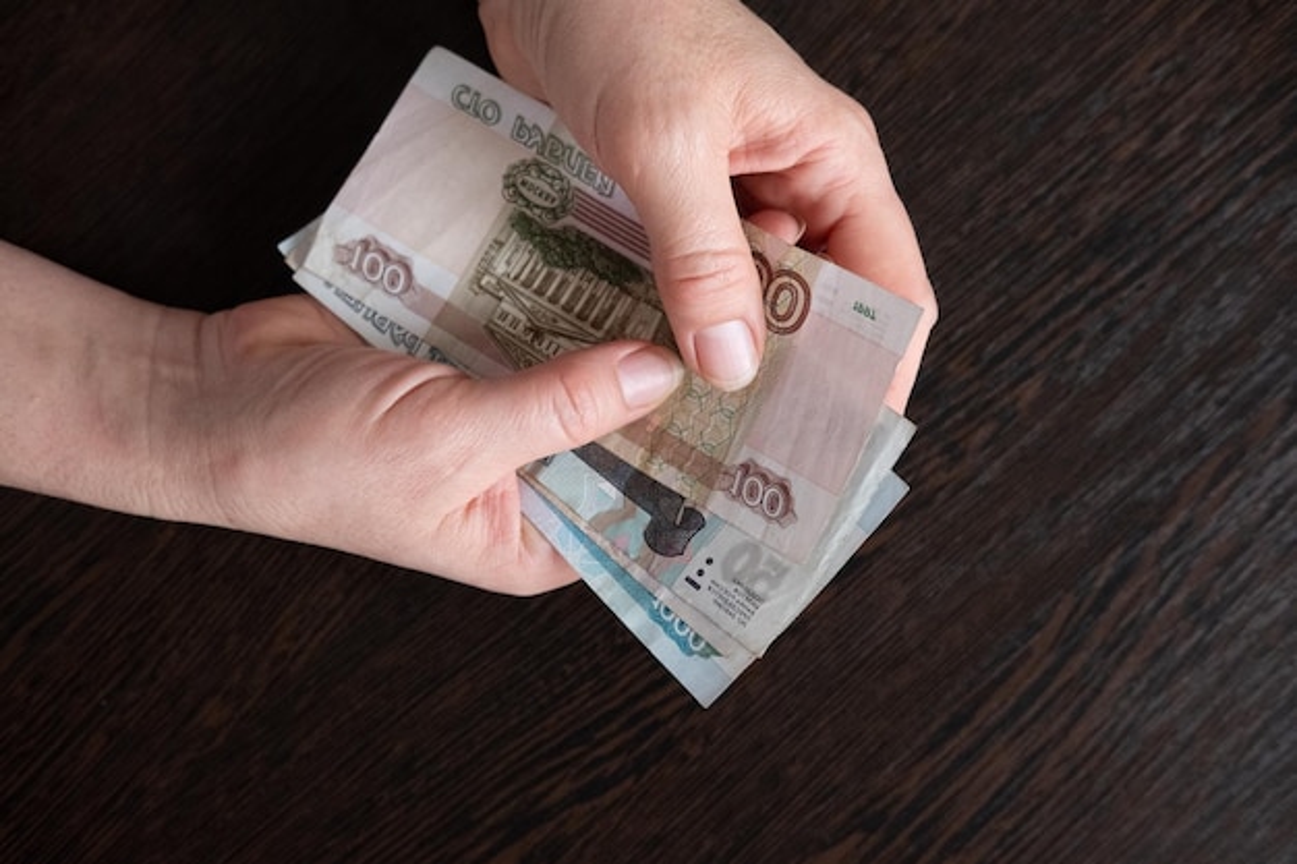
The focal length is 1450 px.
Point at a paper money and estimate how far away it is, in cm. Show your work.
Location: (570, 280)
Opposite edges: (371, 144), (850, 548)
Size in the image = sqrt((850 - 371)^2 + (548 - 144)^2) = 627 px
True size ≈ 16.5 cm
Depth = focal length * true size / size in the image = 1450 * 16.5 / 627 = 38.2 cm
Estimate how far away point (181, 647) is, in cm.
40.8
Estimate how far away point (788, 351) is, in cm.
36.0
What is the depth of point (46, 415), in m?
0.39
